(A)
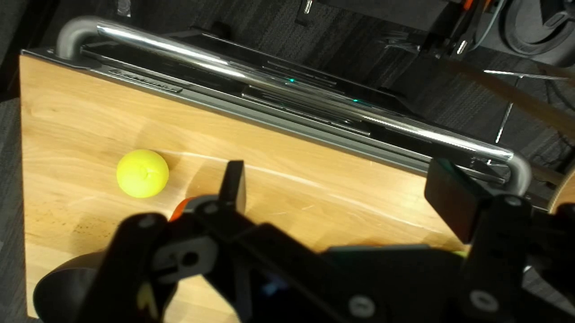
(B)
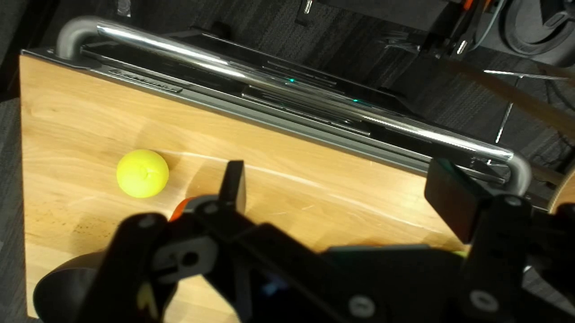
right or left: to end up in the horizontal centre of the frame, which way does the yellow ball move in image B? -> right
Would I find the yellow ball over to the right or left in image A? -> left
